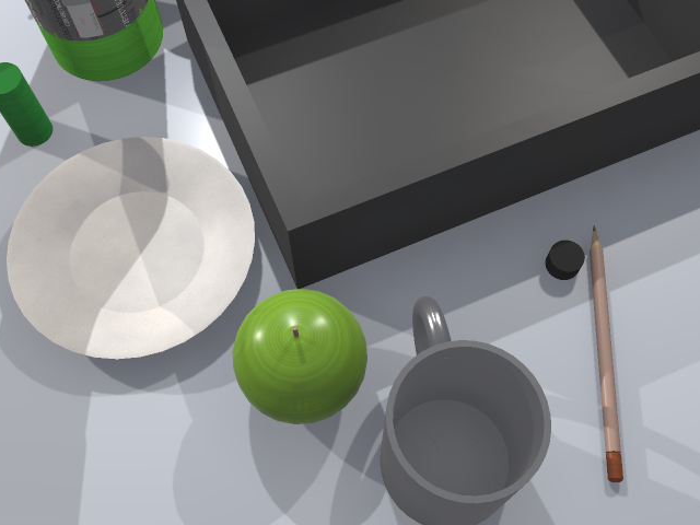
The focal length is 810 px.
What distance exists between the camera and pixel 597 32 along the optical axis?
0.547m

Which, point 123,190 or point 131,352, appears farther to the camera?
point 123,190

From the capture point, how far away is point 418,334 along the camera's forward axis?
422 mm

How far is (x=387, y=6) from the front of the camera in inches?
21.98

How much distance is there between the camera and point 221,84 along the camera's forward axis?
17.48 inches

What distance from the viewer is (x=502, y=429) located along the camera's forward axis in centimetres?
42.6

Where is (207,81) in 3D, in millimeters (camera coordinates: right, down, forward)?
(-92, -117, 523)

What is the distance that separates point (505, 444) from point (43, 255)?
282 mm

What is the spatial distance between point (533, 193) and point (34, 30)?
1.158 ft

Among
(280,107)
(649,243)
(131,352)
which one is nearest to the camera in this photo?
(131,352)

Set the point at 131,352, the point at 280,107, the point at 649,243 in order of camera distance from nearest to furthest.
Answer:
the point at 131,352, the point at 649,243, the point at 280,107

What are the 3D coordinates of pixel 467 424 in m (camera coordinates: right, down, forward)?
(0.063, 0.087, 0.435)

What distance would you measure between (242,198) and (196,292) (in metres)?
0.062

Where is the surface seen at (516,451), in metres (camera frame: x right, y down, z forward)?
(0.083, 0.094, 0.405)

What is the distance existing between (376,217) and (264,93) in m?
0.146

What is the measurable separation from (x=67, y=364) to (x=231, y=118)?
16.7 centimetres

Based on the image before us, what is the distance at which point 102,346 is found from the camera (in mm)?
443

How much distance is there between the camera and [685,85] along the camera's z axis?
0.451 m

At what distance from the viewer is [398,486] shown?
0.379 meters

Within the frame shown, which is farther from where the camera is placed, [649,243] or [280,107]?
[280,107]

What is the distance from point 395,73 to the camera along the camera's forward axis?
1.752 feet

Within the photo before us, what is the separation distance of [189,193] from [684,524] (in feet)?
1.081
